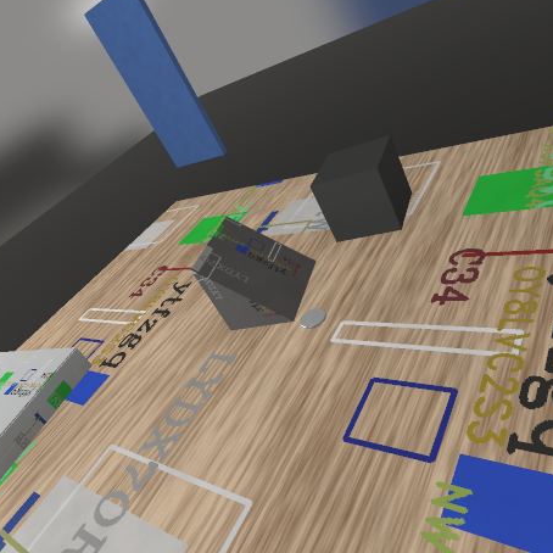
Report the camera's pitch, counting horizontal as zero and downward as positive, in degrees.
29 degrees
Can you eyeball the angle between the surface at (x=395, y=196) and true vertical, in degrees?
1 degree
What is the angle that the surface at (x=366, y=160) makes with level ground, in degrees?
0 degrees
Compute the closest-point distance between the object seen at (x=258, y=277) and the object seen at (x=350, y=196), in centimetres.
2.4 centimetres
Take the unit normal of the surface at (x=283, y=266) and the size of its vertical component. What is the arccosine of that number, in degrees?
48 degrees
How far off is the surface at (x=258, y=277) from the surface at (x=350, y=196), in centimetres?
9.0 centimetres
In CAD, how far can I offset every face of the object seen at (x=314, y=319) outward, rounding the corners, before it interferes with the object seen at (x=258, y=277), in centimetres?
0.6 centimetres
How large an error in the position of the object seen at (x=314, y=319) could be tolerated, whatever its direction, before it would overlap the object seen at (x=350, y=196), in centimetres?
8.0 centimetres
